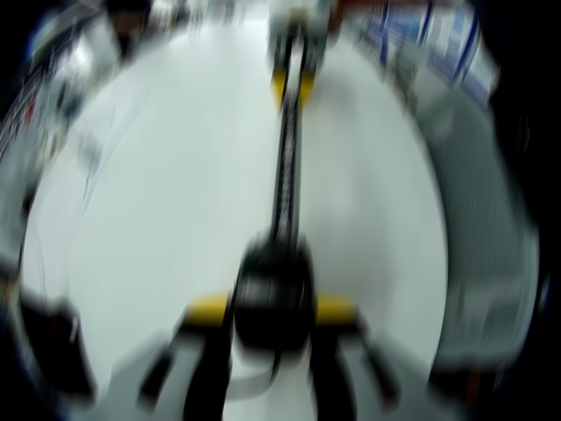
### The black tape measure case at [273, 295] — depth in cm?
8.4

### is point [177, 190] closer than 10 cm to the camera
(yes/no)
no

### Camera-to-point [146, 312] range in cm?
15.6

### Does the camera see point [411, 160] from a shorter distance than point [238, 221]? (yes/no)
no

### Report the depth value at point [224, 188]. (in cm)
20.9

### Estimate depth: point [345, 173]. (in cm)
21.6

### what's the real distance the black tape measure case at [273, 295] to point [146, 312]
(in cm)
18.4

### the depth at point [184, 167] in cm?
22.1

